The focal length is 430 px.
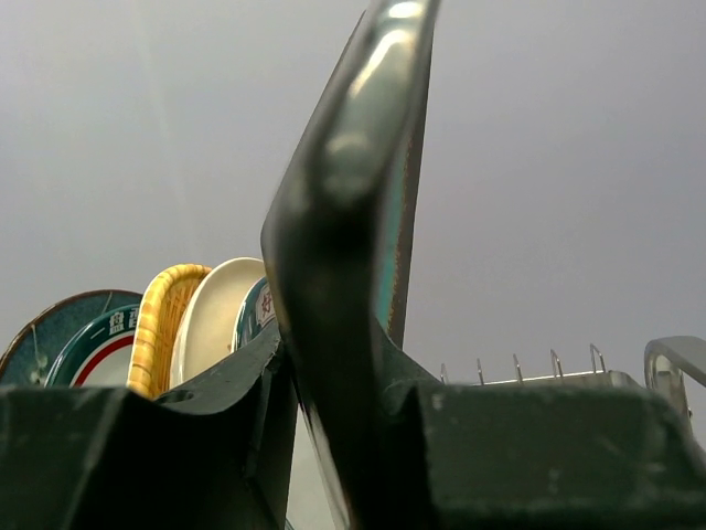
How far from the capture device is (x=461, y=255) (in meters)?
0.47

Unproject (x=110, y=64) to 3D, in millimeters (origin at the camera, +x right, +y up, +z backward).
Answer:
(-296, 259, -543)

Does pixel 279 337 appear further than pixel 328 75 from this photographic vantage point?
No

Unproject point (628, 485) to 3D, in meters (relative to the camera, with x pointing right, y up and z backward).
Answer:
(0.020, -0.015, -0.030)

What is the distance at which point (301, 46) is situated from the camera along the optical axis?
1.608ft

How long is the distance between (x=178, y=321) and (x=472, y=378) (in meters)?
0.35

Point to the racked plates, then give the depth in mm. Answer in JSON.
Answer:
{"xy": [215, 320], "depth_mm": 221}

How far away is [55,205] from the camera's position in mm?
579

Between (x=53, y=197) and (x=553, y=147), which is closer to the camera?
(x=553, y=147)

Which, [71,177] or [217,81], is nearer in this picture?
[217,81]

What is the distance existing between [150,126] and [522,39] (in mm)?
441

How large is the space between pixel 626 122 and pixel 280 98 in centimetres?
36.5

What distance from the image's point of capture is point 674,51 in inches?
16.08

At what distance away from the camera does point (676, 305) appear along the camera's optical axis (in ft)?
1.42

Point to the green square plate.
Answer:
[353,277]

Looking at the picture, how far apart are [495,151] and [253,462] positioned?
0.45 m

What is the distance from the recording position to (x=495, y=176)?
0.46 m

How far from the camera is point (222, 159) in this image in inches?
20.72

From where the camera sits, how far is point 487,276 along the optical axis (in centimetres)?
47.1
